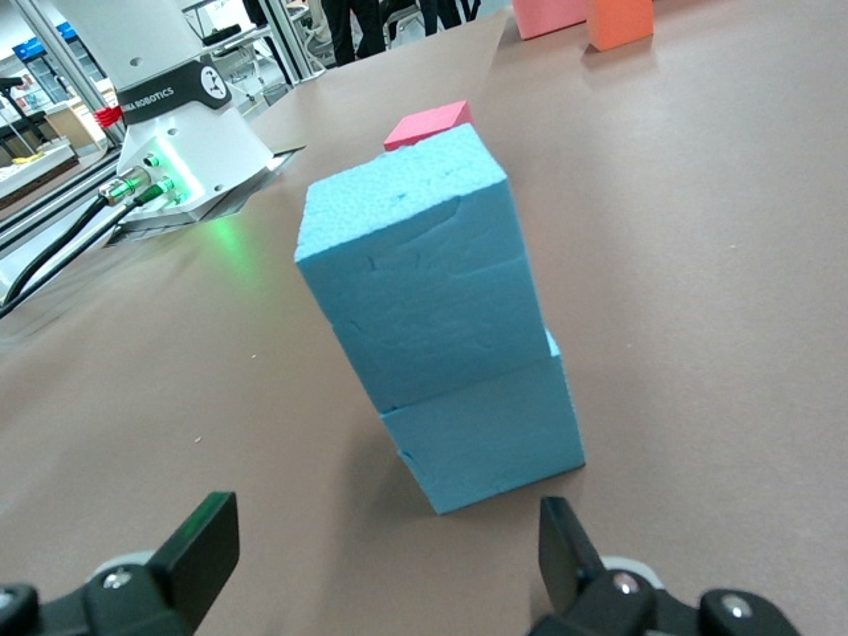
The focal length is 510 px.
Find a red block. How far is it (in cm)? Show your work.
Position in the image: (416, 126)
Endpoints: (387, 138), (469, 109)
Apparent size = sqrt((469 - 387)^2 + (138 - 109)^2) = 87 px
Physical size ≈ 7.2 cm
Depth = focal length * physical size / apparent size = 510 * 7.2 / 87 = 42.2 cm
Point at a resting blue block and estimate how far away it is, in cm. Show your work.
Position in the image: (475, 443)
Endpoints: (412, 472), (570, 400)
Apparent size = sqrt((570 - 412)^2 + (472 - 400)^2) = 174 px
Physical size ≈ 6.2 cm
Depth = focal length * physical size / apparent size = 510 * 6.2 / 174 = 18.2 cm
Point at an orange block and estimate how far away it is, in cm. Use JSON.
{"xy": [616, 23], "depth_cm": 59.1}
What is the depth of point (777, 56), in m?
0.442
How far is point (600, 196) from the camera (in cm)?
35.5
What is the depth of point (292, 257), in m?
0.444
